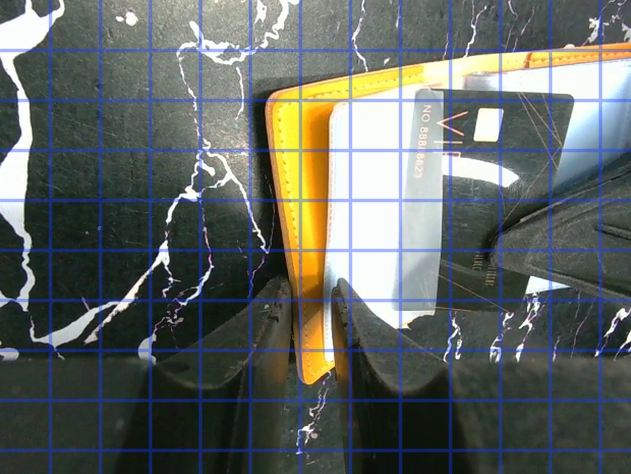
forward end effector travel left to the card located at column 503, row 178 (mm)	32
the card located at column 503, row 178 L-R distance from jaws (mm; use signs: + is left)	-68
